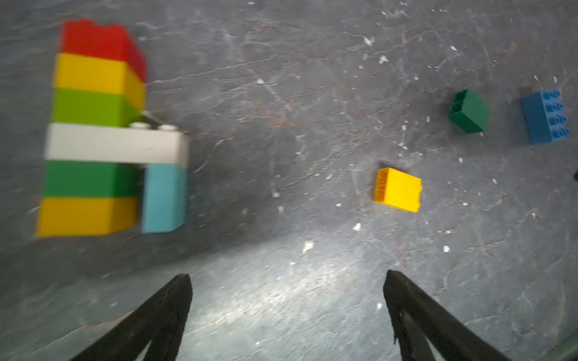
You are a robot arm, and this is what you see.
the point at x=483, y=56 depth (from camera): 0.263 m
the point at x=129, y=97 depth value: 0.131 m
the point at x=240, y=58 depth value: 0.175 m
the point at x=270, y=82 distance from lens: 0.181 m
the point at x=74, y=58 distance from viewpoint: 0.116 m
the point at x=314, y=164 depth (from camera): 0.185 m
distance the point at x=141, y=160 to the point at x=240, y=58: 0.112 m
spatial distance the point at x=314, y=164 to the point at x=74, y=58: 0.172 m
